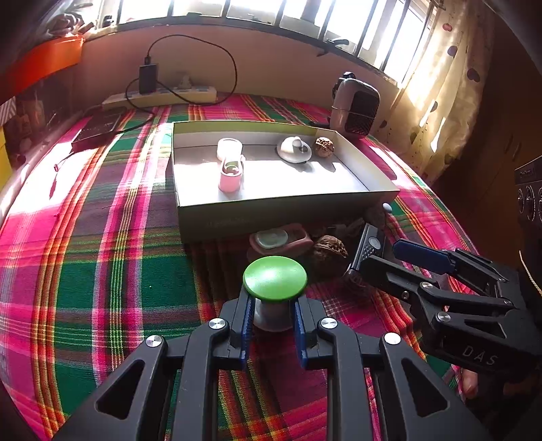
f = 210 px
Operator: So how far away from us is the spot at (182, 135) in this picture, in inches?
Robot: approximately 8.3 in
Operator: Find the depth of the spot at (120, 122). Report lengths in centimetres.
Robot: approximately 25.6 cm
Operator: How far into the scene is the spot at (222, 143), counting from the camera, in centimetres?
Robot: approximately 21.4 cm
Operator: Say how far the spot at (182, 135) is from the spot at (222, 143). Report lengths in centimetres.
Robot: approximately 5.2 cm
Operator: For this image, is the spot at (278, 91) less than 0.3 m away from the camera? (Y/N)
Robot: N
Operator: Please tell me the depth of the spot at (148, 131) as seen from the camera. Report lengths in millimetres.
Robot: approximately 244 mm
